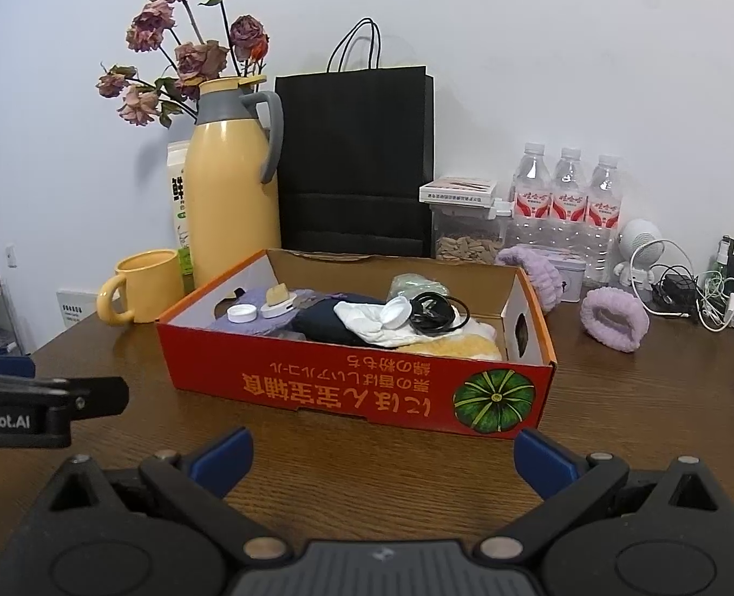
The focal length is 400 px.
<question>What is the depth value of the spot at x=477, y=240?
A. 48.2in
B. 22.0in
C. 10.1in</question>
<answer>B</answer>
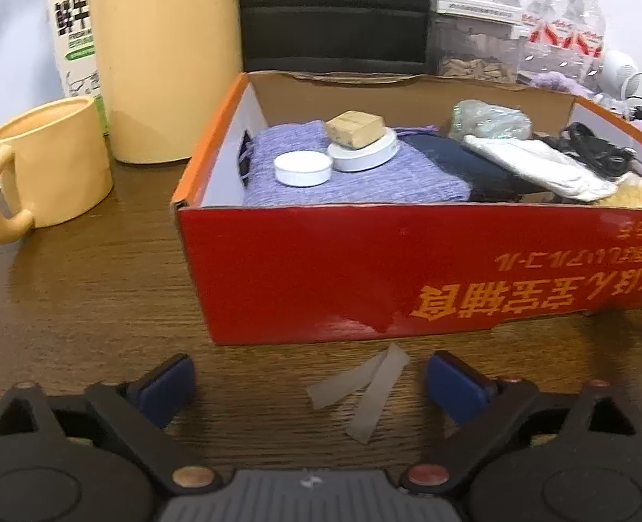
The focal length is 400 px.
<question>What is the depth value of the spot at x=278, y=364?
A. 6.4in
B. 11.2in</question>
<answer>A</answer>
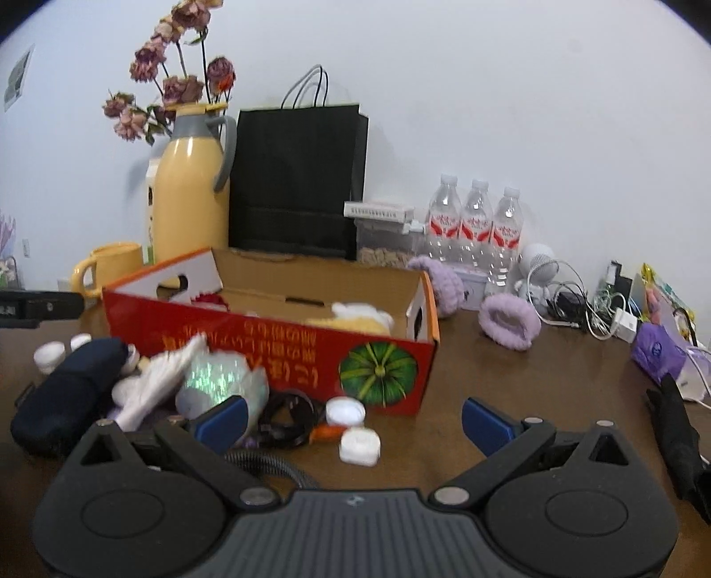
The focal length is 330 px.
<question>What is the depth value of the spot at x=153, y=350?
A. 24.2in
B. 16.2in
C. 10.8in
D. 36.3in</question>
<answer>C</answer>
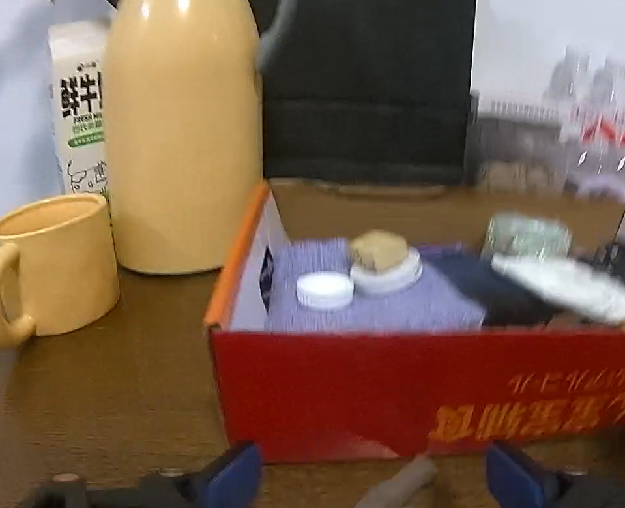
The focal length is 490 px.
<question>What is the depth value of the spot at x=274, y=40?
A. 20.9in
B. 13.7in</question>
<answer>B</answer>
